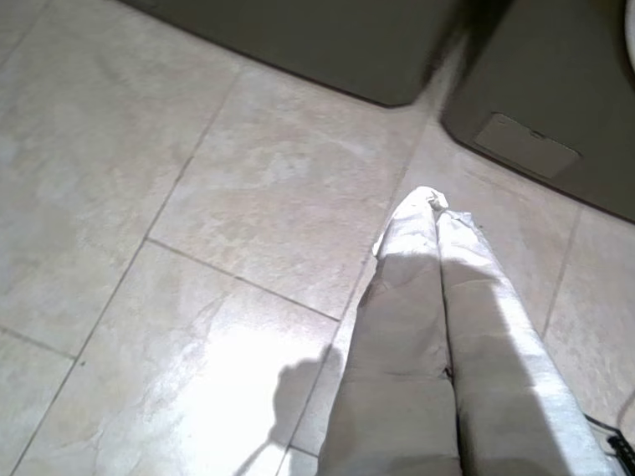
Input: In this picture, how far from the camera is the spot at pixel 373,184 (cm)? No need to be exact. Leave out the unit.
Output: 100
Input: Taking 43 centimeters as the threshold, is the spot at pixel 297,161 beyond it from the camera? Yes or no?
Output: yes
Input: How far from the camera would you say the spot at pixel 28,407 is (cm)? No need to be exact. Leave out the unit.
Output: 87
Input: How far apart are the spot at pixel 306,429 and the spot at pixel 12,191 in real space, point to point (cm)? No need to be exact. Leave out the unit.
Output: 62
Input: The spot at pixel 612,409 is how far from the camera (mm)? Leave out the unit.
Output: 903
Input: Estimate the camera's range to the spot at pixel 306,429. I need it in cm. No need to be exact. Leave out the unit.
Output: 87
